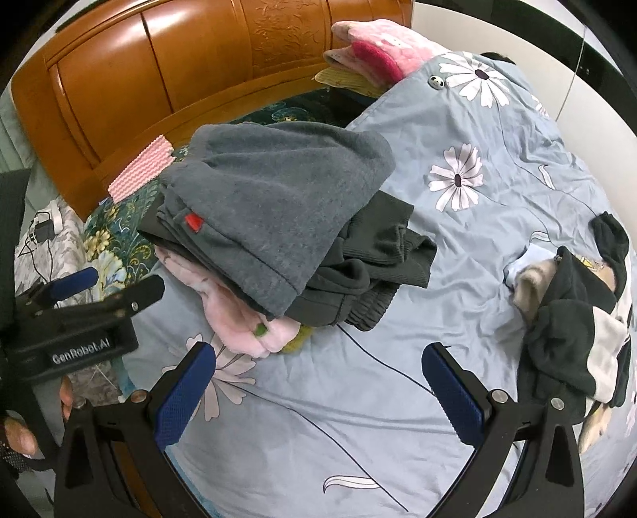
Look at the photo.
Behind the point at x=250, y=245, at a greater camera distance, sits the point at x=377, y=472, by 0.06m.
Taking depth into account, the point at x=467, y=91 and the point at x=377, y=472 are 0.65m apart.
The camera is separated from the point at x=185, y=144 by 0.62m.
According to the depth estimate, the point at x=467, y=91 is 0.31m from the camera.
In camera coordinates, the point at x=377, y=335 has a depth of 0.31m.
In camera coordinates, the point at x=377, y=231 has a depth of 0.21m.
